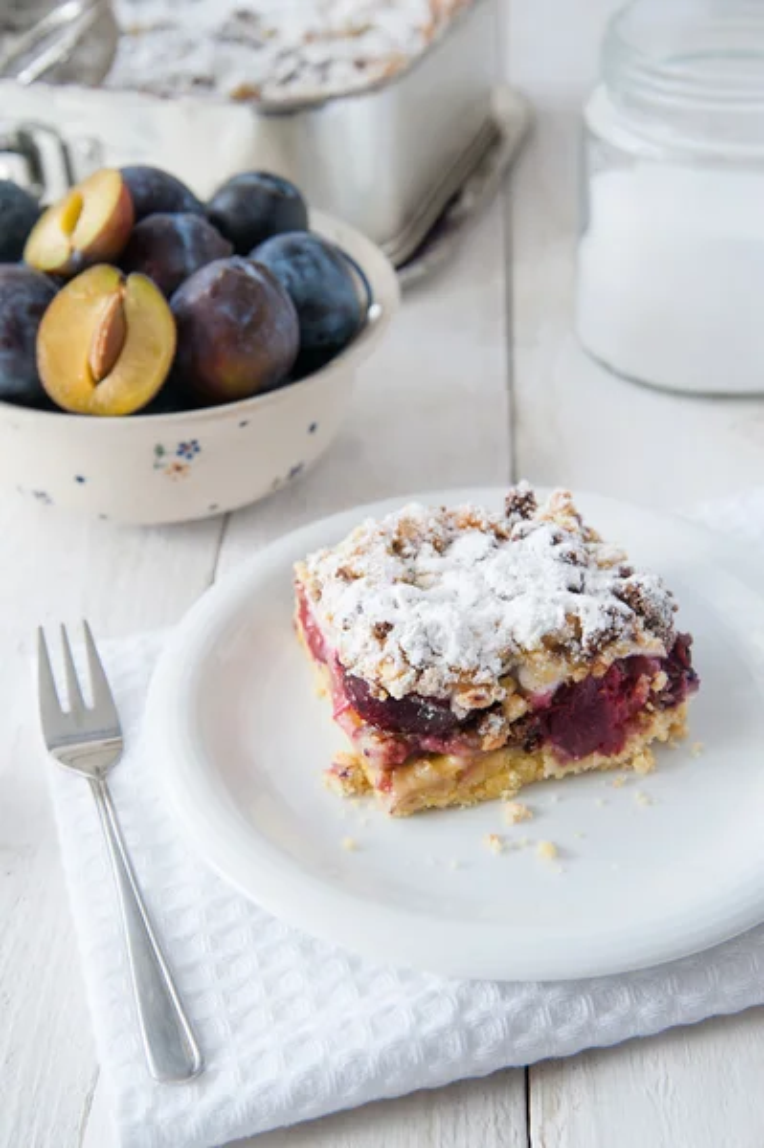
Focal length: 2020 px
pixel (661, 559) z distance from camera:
57cm.
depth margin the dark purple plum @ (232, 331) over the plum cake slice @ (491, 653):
8cm.
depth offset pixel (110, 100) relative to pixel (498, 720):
23cm.
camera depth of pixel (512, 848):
49cm.
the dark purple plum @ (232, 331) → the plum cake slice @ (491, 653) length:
14cm.
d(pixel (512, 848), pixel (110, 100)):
36cm.
